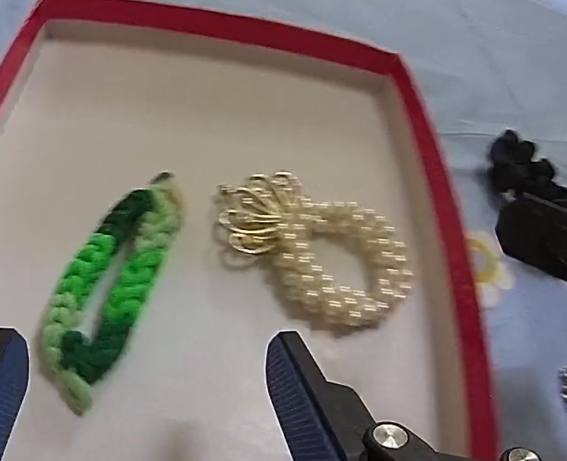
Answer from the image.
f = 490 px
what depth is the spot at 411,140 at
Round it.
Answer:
0.25m
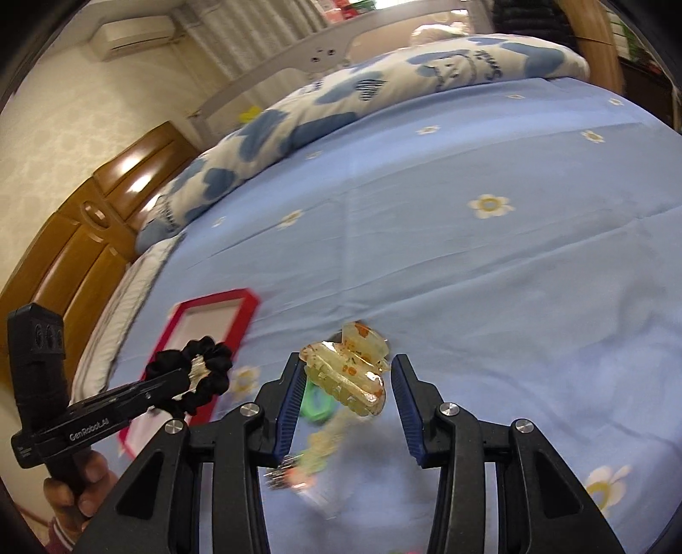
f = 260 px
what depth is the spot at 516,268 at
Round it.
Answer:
0.20m
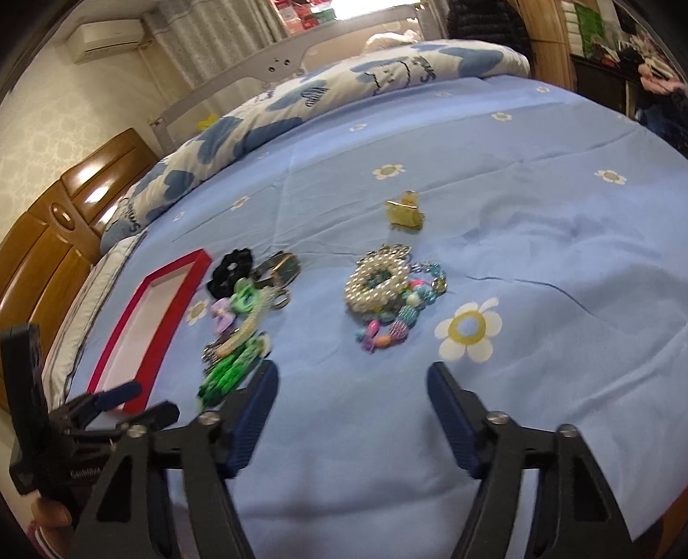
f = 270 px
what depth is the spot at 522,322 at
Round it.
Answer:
0.14m
